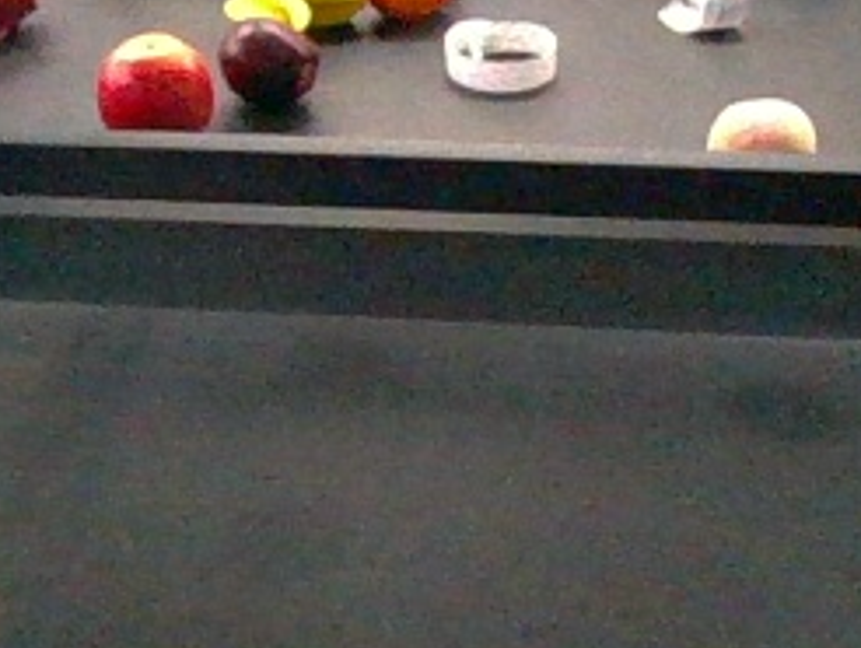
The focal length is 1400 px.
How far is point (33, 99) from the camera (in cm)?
119.8
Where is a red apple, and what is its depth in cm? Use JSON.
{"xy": [152, 85], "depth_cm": 110.1}
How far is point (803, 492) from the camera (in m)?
0.762
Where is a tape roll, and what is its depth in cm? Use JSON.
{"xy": [495, 57], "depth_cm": 121.8}
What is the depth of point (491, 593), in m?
0.704
